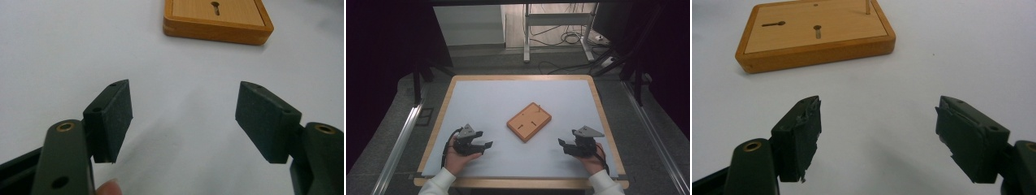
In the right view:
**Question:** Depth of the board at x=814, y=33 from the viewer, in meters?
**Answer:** 0.202 meters.

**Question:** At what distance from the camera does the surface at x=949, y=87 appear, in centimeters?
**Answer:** 18.0 centimeters.

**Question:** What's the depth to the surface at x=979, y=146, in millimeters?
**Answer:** 67 millimeters.

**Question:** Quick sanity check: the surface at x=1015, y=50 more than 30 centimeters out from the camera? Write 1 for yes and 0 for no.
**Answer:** 0

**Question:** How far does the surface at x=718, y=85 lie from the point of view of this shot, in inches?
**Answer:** 7.2 inches.

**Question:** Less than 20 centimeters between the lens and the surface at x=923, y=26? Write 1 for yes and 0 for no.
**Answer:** 0

